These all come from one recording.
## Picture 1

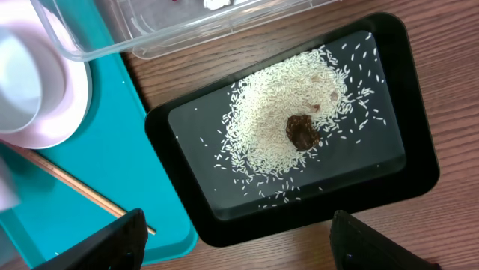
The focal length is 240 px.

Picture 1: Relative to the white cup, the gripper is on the right.
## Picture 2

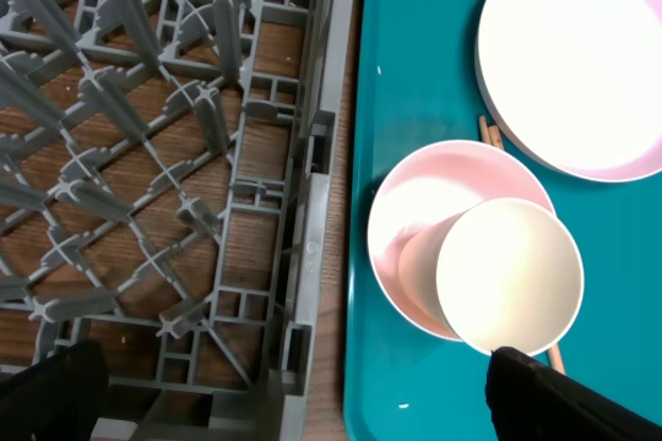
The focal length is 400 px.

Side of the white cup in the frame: right.
